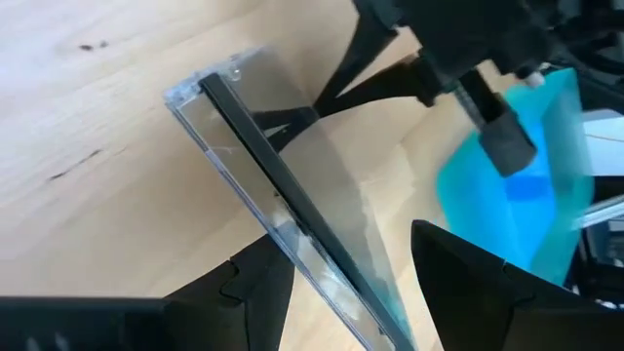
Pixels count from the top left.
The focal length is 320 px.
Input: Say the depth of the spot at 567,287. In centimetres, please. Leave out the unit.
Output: 61.8
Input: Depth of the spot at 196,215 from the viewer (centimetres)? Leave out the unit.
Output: 17.1
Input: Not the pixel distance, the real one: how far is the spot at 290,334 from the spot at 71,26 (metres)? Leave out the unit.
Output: 0.205
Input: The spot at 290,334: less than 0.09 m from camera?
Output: No
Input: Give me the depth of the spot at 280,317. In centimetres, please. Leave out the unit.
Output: 8.5
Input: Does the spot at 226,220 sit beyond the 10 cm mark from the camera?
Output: Yes
